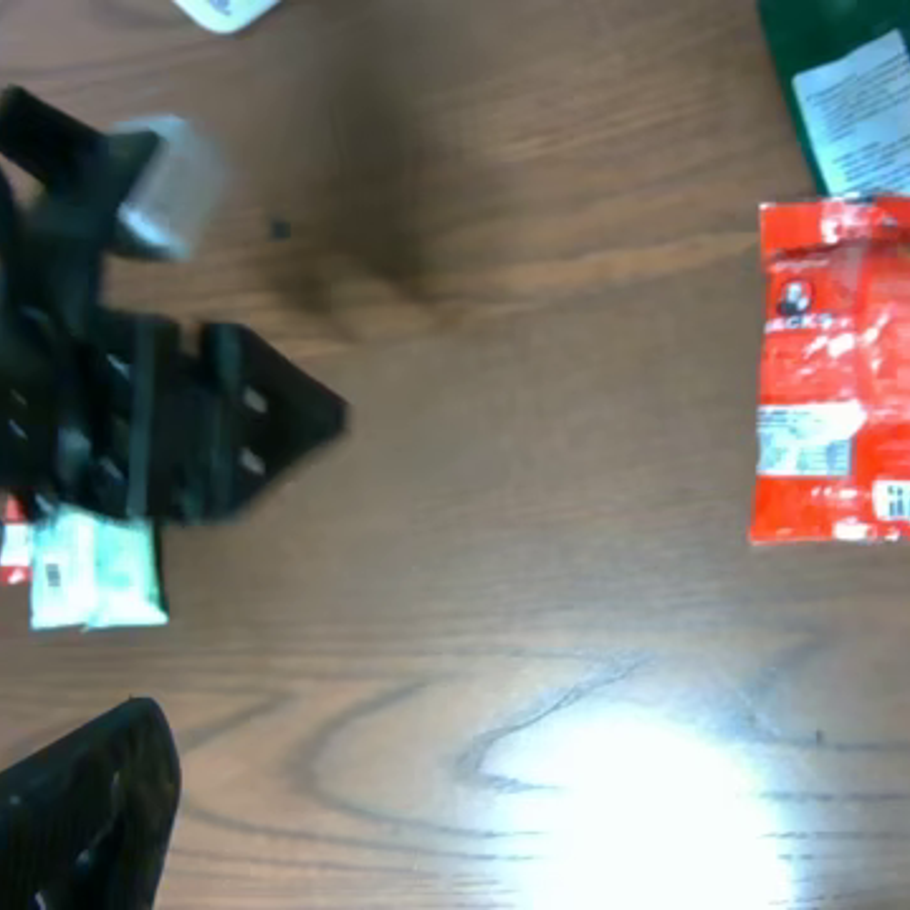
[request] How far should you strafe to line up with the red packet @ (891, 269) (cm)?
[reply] right 13.3 centimeters
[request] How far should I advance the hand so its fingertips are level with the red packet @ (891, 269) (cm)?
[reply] 26.9 centimeters
